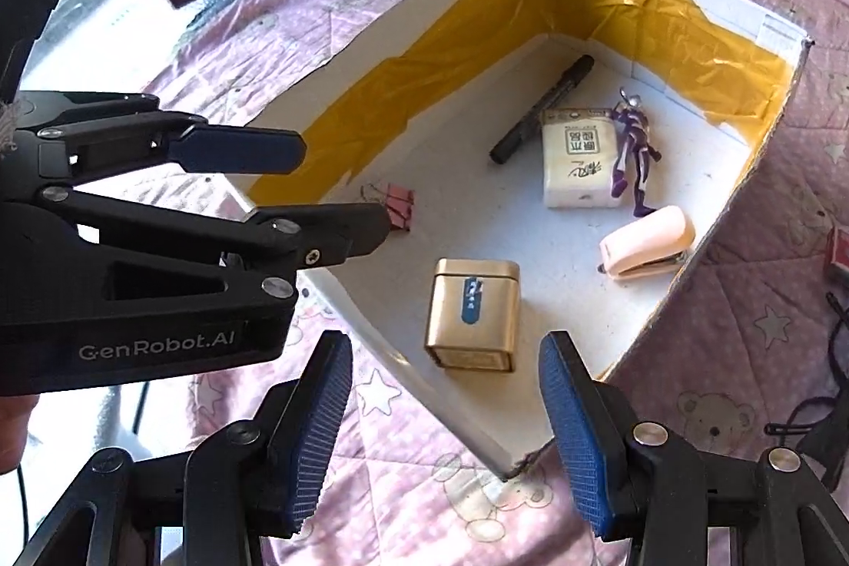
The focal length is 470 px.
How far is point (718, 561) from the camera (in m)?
0.179
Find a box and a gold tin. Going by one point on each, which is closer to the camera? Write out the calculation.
Box: pixel (414, 104), depth ≈ 34.5 cm
Gold tin: pixel (474, 305), depth ≈ 24.4 cm
Depths: 24.4 < 34.5
Closer: gold tin
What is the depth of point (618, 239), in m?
0.269
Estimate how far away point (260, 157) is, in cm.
17.9
